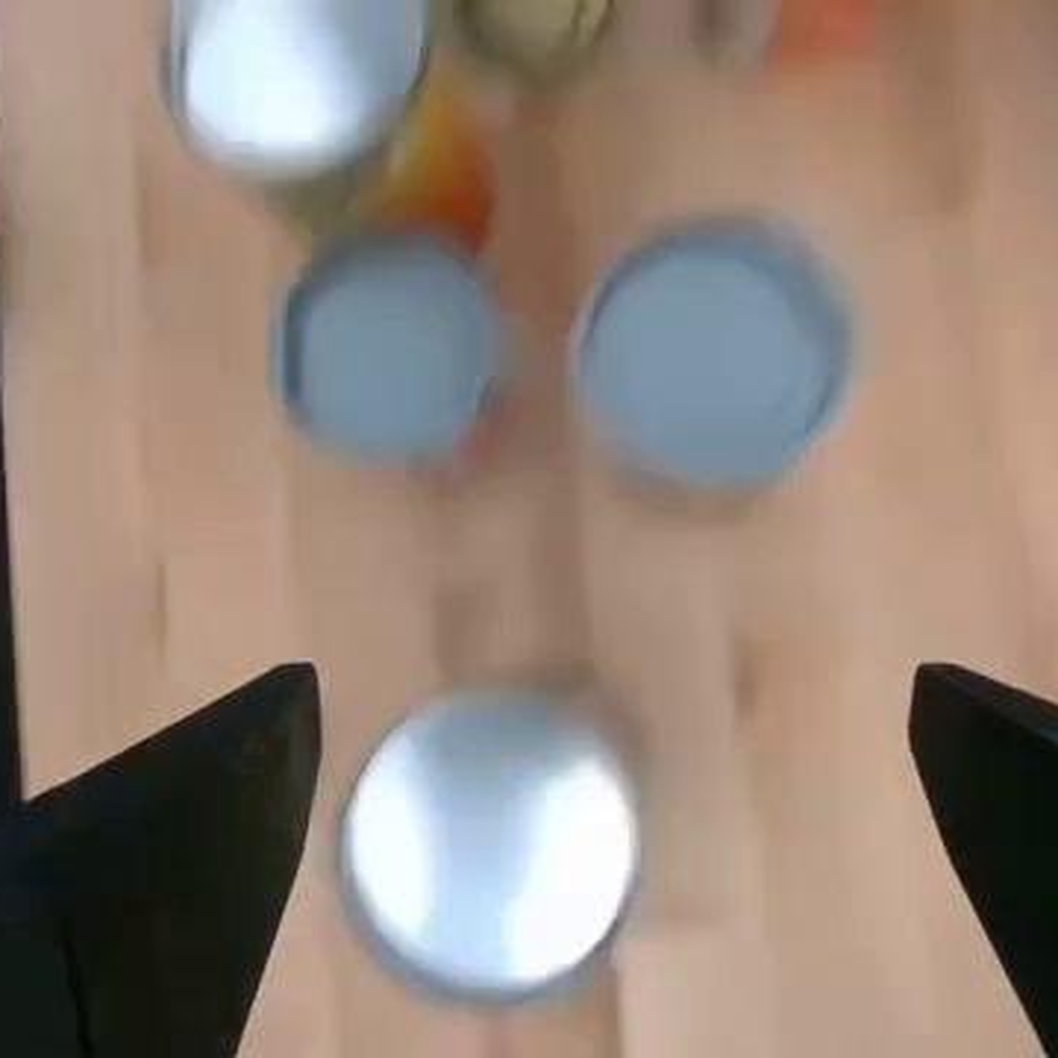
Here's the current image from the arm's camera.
**Question:** I want to know how far the lone silver-topped can is from the camera. Answer in millimeters.
**Answer:** Its depth is about 198 millimetres.

**Question:** narrower than 35 millimetres, the lone silver-topped can?
**Answer:** No

